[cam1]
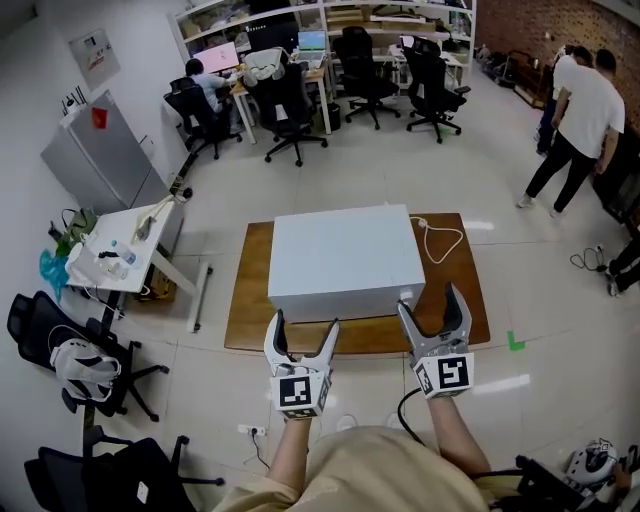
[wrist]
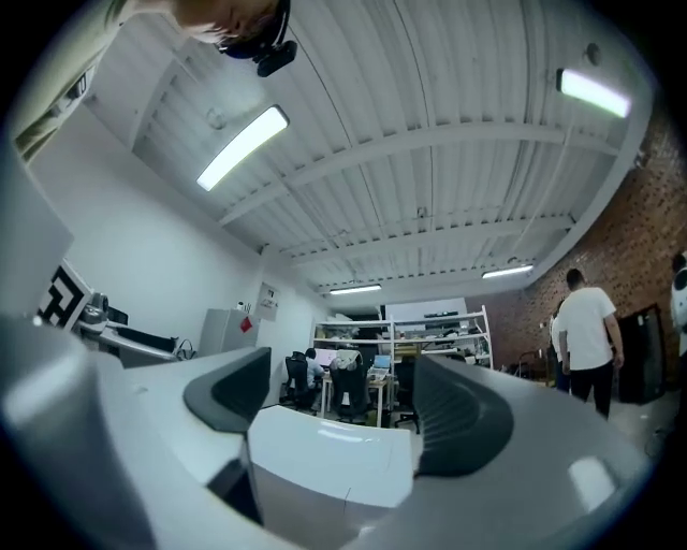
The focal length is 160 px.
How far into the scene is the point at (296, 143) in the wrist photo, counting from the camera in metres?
1.65
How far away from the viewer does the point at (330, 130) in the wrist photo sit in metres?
1.52
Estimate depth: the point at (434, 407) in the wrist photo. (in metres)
0.06
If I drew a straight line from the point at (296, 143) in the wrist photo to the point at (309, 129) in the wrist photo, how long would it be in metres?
0.24
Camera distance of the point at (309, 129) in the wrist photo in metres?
1.51
